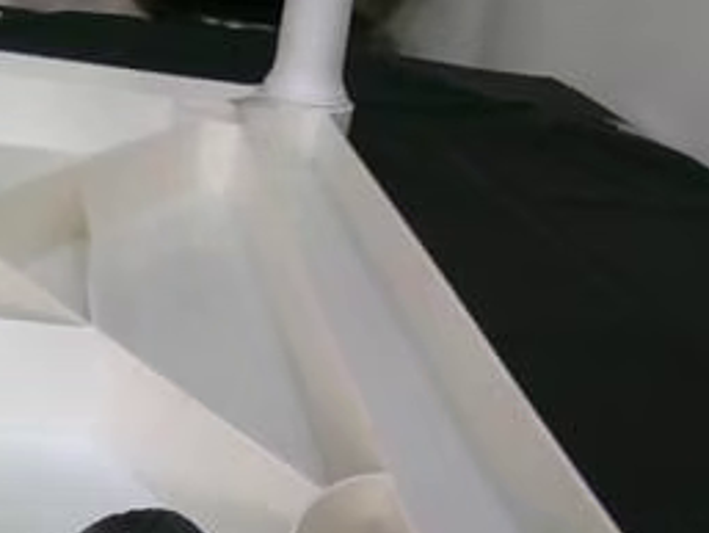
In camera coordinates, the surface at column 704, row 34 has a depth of 83.4 centimeters.
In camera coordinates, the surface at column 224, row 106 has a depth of 59.3 centimeters.
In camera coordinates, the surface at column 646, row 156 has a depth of 79.7 centimeters.
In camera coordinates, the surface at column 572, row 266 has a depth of 55.8 centimeters.
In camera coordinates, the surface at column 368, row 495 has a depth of 26.1 centimeters.
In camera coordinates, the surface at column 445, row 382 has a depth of 33.2 centimeters.
